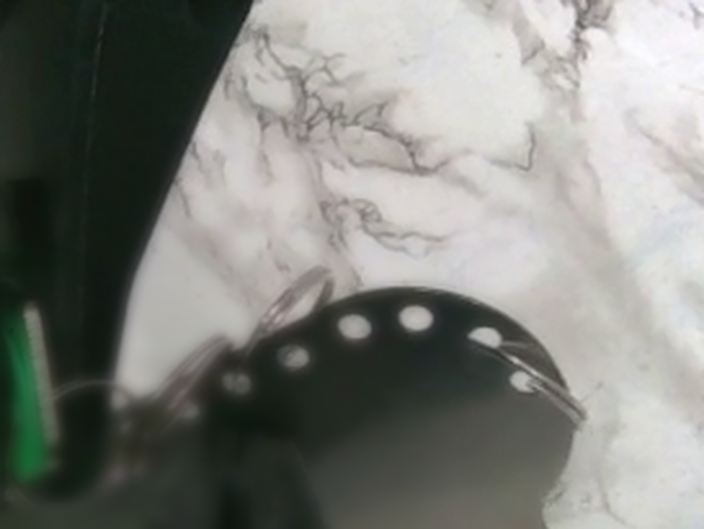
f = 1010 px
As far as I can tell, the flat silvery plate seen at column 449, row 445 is 6 inches from the camera.
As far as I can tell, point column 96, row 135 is 4 inches from the camera.
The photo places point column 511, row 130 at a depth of 12 inches.
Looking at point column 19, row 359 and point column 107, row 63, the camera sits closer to point column 107, row 63.
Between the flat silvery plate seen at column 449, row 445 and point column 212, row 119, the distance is 7 inches.
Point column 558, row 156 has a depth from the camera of 12 inches.
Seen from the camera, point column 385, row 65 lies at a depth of 12 inches.
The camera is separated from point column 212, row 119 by 12 inches.
